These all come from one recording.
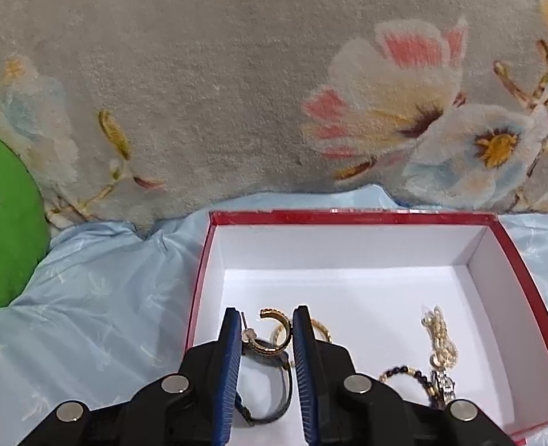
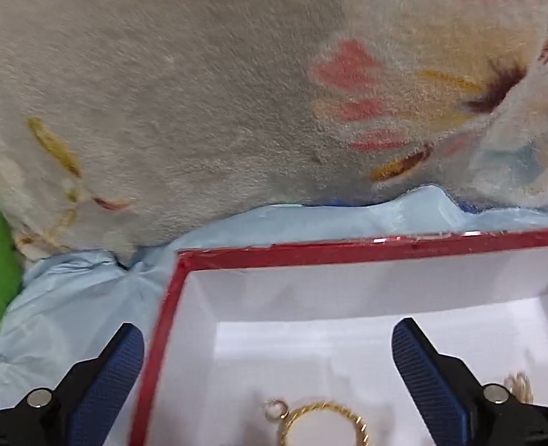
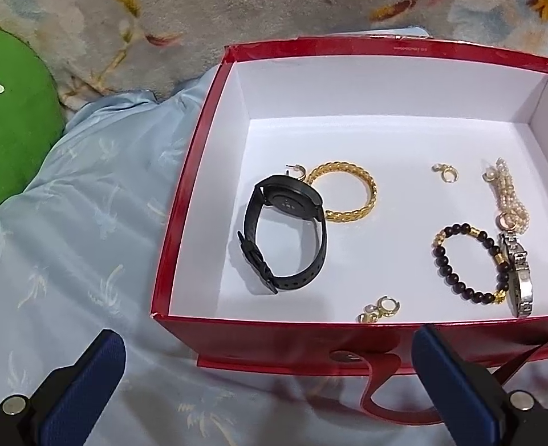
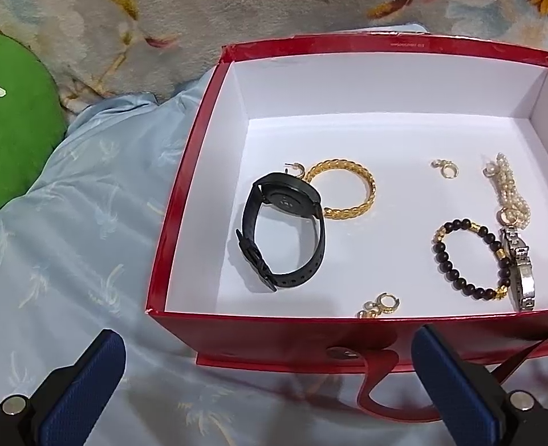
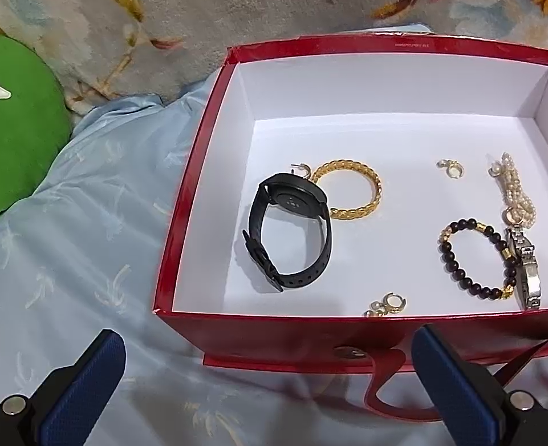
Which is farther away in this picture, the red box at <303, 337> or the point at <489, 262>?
The point at <489, 262>
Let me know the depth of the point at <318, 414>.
189 mm
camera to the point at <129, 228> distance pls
301 mm
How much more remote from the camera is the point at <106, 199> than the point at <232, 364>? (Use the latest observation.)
106 mm
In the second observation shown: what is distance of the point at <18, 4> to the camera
156 mm
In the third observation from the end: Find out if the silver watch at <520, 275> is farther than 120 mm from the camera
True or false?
True
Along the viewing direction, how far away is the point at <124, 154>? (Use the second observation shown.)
263 mm
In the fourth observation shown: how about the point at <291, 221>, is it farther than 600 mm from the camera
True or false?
False
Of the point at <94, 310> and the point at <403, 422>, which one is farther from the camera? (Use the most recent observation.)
The point at <94, 310>
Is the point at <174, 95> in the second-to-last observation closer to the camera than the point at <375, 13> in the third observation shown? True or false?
False
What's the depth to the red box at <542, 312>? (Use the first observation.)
259 mm
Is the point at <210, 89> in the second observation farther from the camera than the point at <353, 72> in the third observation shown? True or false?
False
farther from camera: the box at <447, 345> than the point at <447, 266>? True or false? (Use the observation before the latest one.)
False
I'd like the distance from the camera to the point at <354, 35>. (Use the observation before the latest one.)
265 mm
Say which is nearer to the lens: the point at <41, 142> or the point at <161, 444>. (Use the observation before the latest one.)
The point at <161, 444>
